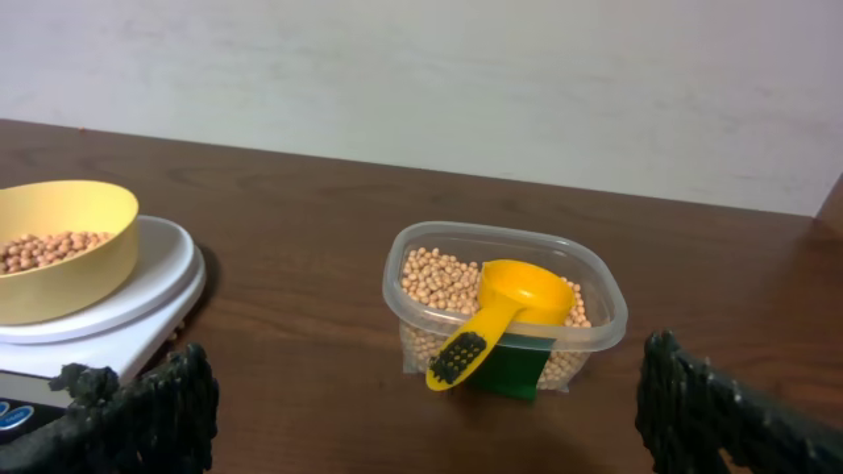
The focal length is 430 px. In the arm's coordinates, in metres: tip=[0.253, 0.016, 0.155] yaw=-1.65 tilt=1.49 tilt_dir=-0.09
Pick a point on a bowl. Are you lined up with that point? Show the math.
Bowl: at (59, 248)
Where the gripper would land if lowered vertically: below the image
Error right in the image ≈ -0.254 m
Error up in the image ≈ 0.195 m
Image right, in the arm's axes = (cos(yaw), sin(yaw)) = (cos(-1.65), sin(-1.65)) = (-0.079, -0.997)
Image up, in the arm's axes = (-sin(yaw), cos(yaw)) = (0.997, -0.079)
Move = error right * image right + error up * image up = -0.254 * (-0.079, -0.997) + 0.195 * (0.997, -0.079) = (0.214, 0.238) m
Goal = tip + move = (0.253, 0.016) + (0.214, 0.238) = (0.467, 0.254) m
Distance to move = sqrt(0.214^2 + 0.238^2) = 0.320 m
Lined up (within 0.02 m)? 0.320 >= 0.02, so no
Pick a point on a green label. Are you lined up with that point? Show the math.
Green label: at (507, 366)
Where the gripper would land if lowered vertically: below the image
Error right in the image ≈ 0.069 m
Error up in the image ≈ 0.133 m
Image right, in the arm's axes = (cos(yaw), sin(yaw)) = (cos(-1.65), sin(-1.65)) = (-0.079, -0.997)
Image up, in the arm's axes = (-sin(yaw), cos(yaw)) = (0.997, -0.079)
Move = error right * image right + error up * image up = 0.069 * (-0.079, -0.997) + 0.133 * (0.997, -0.079) = (0.127, -0.079) m
Goal = tip + move = (0.253, 0.016) + (0.127, -0.079) = (0.380, -0.063) m
Distance to move = sqrt(0.127^2 + (-0.079)^2) = 0.150 m
Lined up (within 0.02 m)? 0.150 >= 0.02, so no
